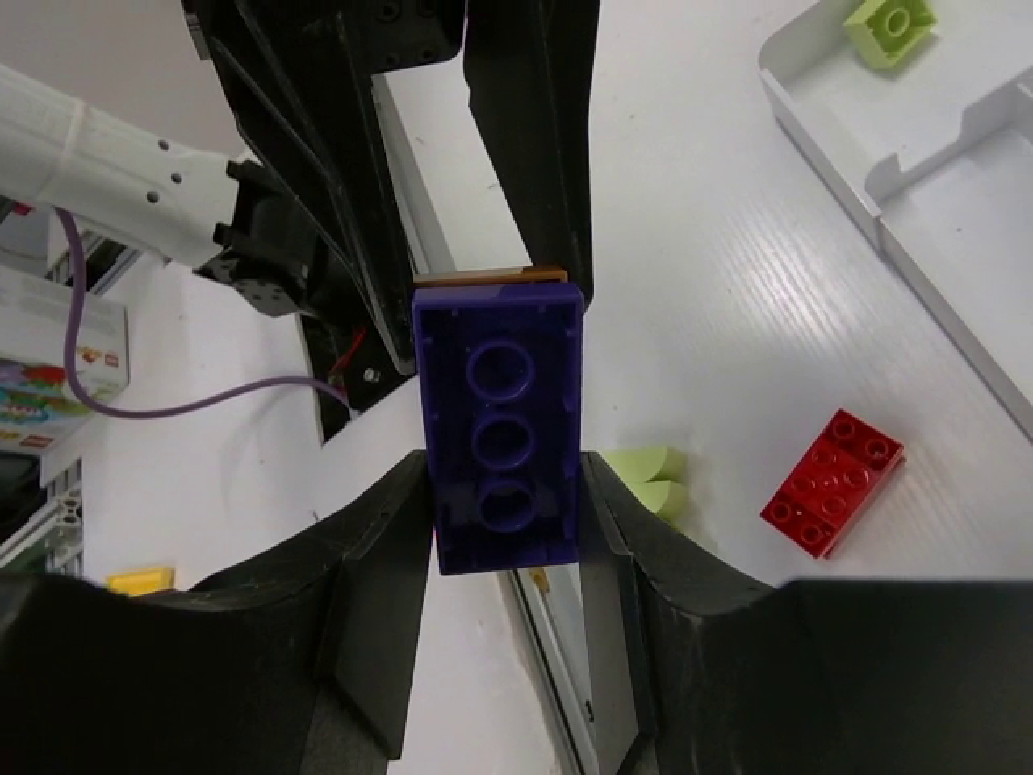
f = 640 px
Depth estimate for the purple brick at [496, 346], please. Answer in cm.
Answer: Around 12.0cm.
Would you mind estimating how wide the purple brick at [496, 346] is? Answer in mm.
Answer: Roughly 32mm.
